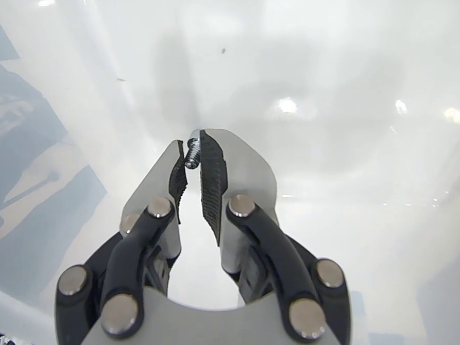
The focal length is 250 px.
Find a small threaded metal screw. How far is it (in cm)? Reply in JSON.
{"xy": [192, 154], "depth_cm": 12.8}
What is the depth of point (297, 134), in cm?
12.5
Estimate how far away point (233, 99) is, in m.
0.117
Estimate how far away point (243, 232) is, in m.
0.080
